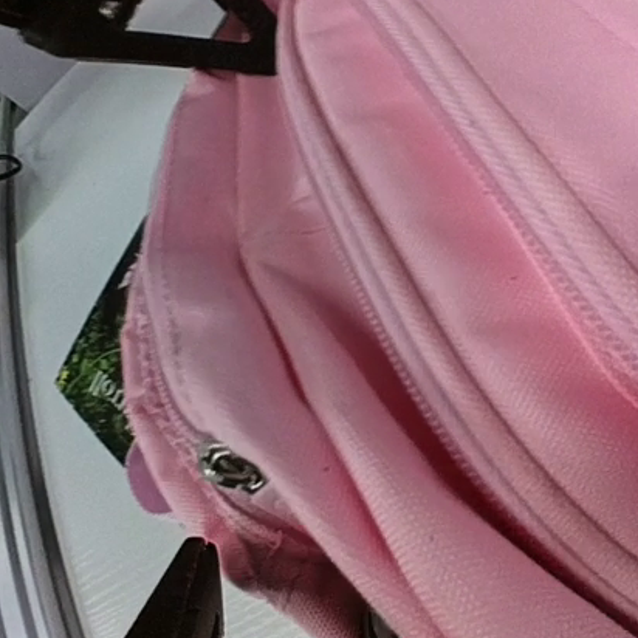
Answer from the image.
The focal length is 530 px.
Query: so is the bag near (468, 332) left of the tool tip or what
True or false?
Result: False.
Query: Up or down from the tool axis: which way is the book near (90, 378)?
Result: down
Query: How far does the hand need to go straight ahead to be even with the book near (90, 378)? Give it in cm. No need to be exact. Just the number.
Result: 12
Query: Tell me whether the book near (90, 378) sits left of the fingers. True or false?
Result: True.
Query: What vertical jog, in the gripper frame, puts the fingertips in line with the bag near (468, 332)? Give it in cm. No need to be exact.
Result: up by 4
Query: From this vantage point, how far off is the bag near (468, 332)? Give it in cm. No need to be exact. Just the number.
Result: 10
